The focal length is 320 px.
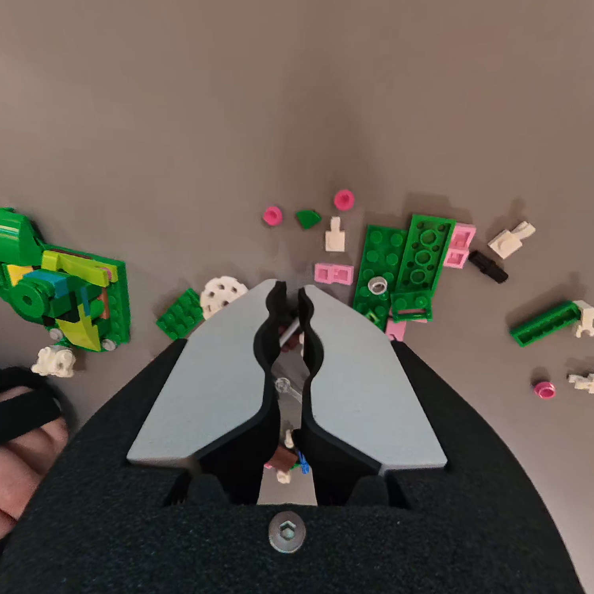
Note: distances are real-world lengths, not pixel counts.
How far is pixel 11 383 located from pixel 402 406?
0.233m

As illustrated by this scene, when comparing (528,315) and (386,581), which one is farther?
(528,315)

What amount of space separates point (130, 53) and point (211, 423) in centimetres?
14.4

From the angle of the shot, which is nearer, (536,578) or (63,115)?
(536,578)

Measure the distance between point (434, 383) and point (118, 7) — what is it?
17.0 cm

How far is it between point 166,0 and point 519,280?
170 mm

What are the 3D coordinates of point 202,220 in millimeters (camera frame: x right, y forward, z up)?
(-44, 150, 35)

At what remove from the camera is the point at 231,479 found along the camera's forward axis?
0.070m

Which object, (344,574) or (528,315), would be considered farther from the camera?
(528,315)

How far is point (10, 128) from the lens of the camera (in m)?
0.151

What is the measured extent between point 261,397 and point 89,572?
41 mm

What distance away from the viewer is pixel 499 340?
0.142m

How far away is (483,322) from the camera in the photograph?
0.141 m

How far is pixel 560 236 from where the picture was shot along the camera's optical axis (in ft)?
0.402

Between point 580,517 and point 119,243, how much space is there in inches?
11.20

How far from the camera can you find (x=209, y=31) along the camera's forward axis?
0.394 feet

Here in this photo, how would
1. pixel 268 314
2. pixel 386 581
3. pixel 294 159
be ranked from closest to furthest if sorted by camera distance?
pixel 386 581
pixel 268 314
pixel 294 159

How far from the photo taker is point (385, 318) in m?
0.147

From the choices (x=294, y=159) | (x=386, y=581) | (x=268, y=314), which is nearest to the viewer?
(x=386, y=581)

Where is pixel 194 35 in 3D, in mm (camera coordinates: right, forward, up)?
(-38, 122, 95)

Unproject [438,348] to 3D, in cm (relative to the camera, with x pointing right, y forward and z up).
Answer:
(6.6, 15.0, -2.5)

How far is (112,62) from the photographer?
131 millimetres

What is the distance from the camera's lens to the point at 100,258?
0.166 metres
